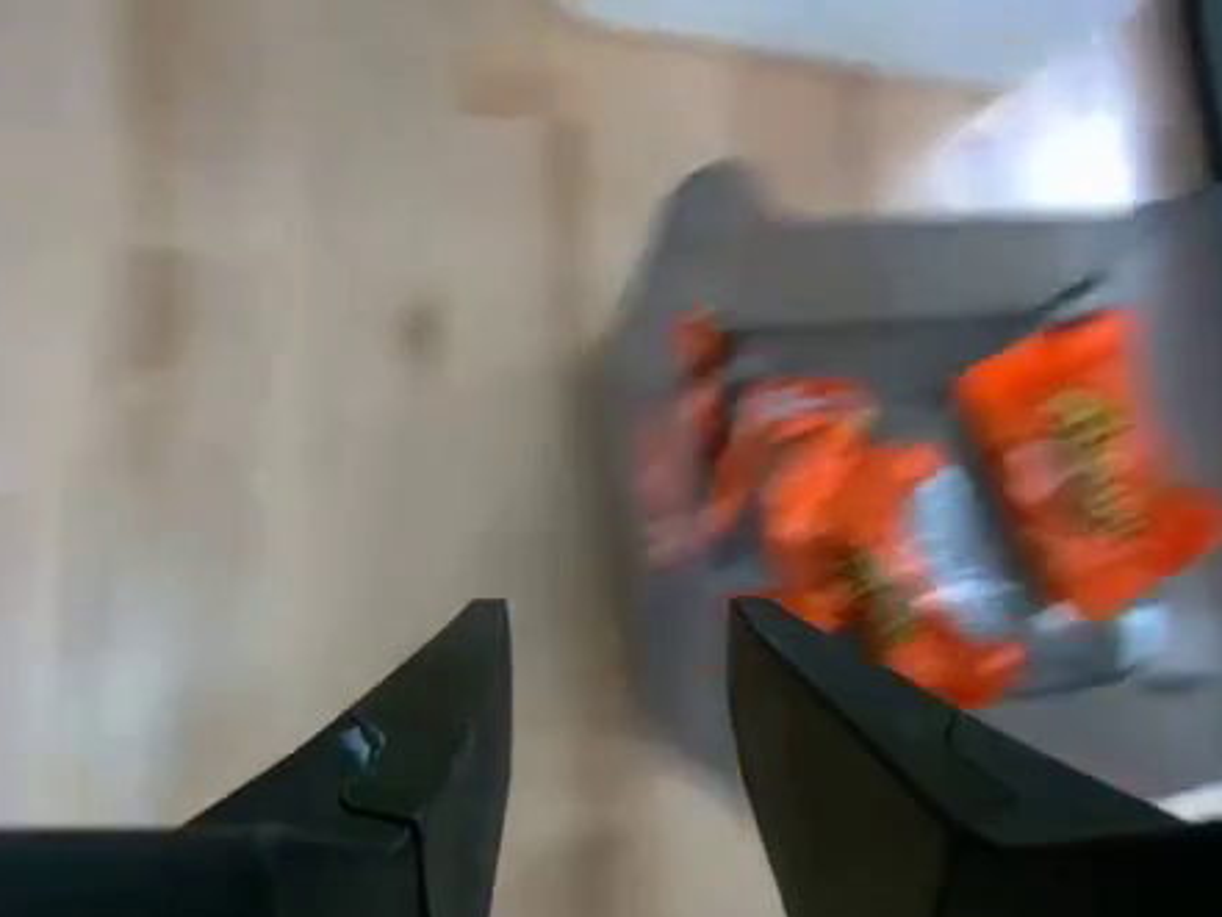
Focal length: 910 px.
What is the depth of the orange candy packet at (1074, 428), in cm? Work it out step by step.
True size ≈ 8.0 cm
Edge pixels: (1028, 338), (1155, 585)
Apparent size = sqrt((1155 - 1028)^2 + (585 - 338)^2) = 278 px
Depth = focal length * true size / apparent size = 910 * 8.0 / 278 = 26.2 cm
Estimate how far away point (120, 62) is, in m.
0.237
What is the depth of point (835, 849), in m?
0.078
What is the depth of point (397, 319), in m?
0.242
